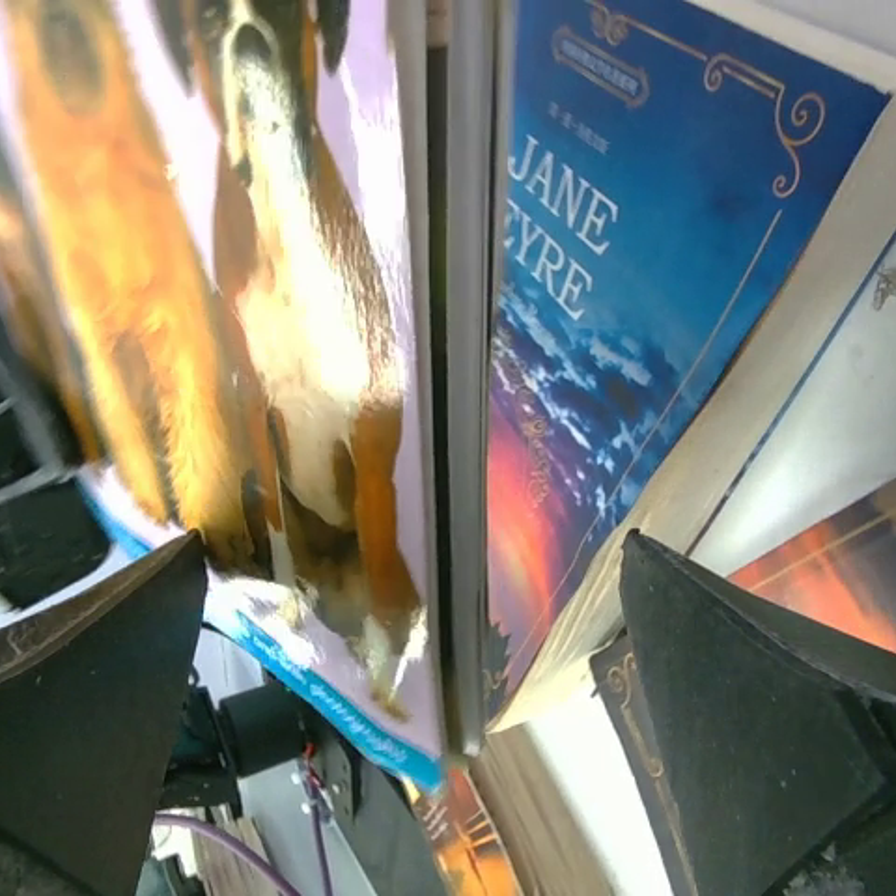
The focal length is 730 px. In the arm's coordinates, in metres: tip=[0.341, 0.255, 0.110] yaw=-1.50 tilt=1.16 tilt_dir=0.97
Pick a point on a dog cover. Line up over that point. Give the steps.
Dog cover: pixel (183, 200)
Where the gripper would land: (623, 504)
Gap right in the image ≈ 0.006 m, after correcting for the viewing angle (in raw pixels, the point is left of the landing spot)
Gap up in the image ≈ 0.066 m
Image right, in the arm's axes = (cos(yaw), sin(yaw)) = (cos(-1.50), sin(-1.50)) = (0.071, -0.997)
Image up, in the arm's axes = (-sin(yaw), cos(yaw)) = (0.997, 0.071)
Move = gap right × image right + gap up × image up = 0.006 × (0.071, -0.997) + 0.066 × (0.997, 0.071) = (0.066, -0.001) m
New position = tip + move = (0.341, 0.255) + (0.066, -0.001) = (0.407, 0.254) m
Length of the move = √(0.066² + (-0.001)²) = 0.066 m
Lined up to begin with (within 0.02 m)? 0.066 ≥ 0.02, so no
